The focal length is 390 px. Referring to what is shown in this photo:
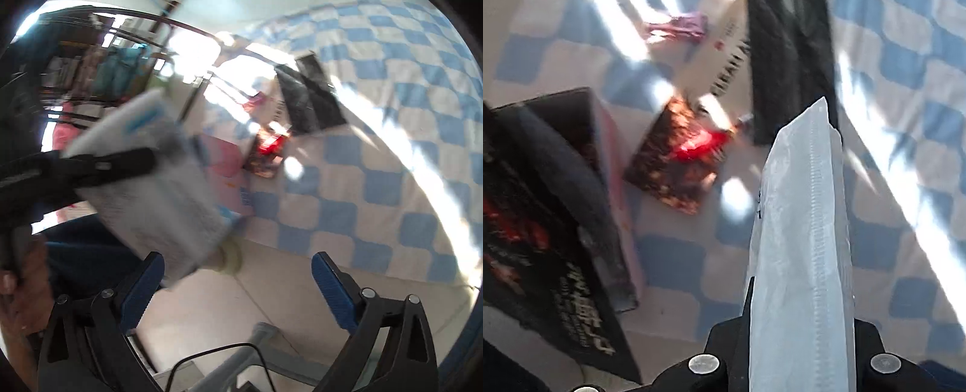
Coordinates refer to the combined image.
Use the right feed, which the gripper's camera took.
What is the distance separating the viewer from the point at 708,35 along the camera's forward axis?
382 mm

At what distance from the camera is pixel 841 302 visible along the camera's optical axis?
78 millimetres

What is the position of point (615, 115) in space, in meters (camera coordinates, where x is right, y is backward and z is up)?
(-0.110, -0.379, 0.079)

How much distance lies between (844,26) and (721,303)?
0.322 metres

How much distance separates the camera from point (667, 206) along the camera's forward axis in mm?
384

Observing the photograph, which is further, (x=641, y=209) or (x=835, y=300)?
(x=641, y=209)

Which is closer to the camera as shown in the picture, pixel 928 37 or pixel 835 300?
pixel 835 300

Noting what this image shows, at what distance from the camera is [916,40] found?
400mm

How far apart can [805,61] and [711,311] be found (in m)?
0.274

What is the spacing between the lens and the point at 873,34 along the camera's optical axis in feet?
1.294

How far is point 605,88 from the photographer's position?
1.237 ft

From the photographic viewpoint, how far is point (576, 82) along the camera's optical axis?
375 millimetres

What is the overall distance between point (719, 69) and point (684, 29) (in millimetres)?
57

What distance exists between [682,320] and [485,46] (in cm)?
37.0

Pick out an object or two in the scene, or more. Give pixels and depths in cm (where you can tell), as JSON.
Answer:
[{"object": "blue-and-white checkered mat", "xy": [954, 63], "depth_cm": 40.8}, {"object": "flat white plastic packet", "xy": [801, 254]}, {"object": "dark red-patterned packet", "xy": [683, 155], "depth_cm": 38.4}]

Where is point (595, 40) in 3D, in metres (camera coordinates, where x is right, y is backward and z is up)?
(-0.138, -0.375, 0.157)

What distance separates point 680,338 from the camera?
0.392 meters
